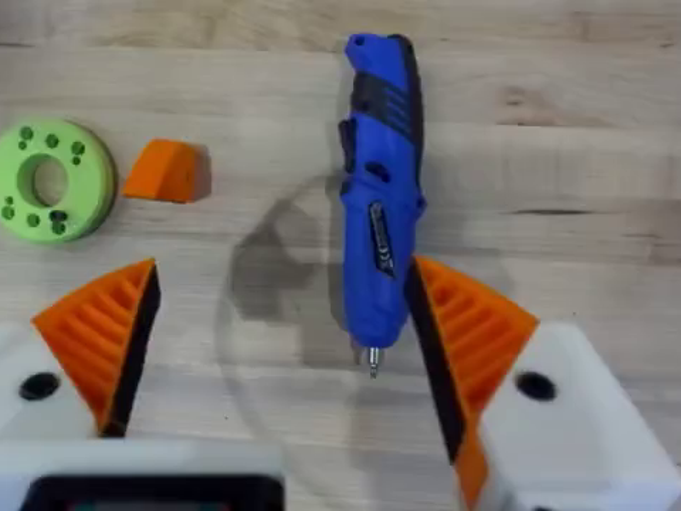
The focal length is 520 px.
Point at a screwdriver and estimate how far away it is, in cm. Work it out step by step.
Position in the image: (378, 199)
Endpoints: (380, 34), (385, 347)
Span in pixels = √((385 − 380)² + (347 − 34)²) = 313 px
True span ≈ 20.1 cm
Depth = focal length × true span / span in pixels = 520 × 20.1 / 313 = 33.4 cm
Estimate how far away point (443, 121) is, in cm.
36.3
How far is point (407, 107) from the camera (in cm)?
33.0
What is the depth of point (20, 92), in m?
0.38
